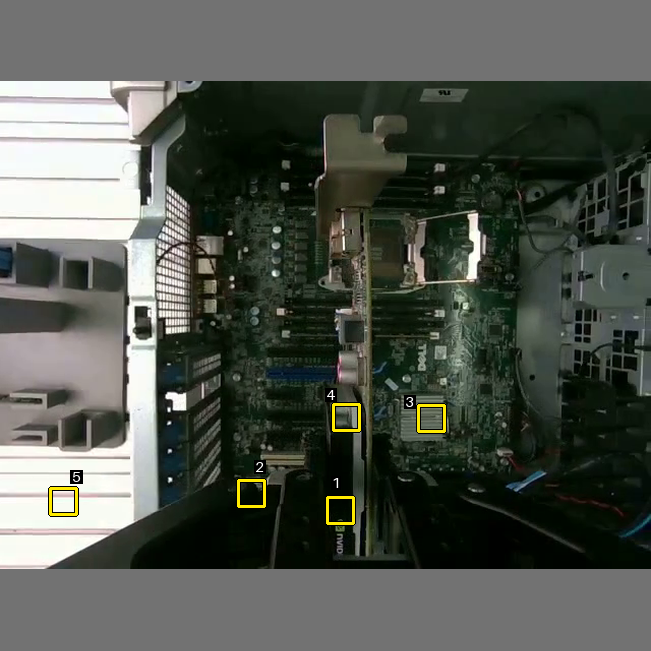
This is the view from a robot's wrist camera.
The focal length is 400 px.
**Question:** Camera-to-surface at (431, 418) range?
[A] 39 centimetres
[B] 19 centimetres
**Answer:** [A] 39 centimetres

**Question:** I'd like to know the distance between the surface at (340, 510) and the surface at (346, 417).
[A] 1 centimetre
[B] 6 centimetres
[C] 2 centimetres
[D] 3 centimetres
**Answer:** [D] 3 centimetres

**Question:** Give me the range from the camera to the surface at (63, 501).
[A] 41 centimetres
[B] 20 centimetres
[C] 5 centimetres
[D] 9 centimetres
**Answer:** [A] 41 centimetres

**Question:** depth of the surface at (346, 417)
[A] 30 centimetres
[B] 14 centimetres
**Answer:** [B] 14 centimetres

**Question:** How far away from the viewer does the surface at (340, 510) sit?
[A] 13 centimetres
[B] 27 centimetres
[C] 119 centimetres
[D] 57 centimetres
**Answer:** [A] 13 centimetres

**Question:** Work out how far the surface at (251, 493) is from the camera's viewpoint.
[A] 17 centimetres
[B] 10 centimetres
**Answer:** [B] 10 centimetres

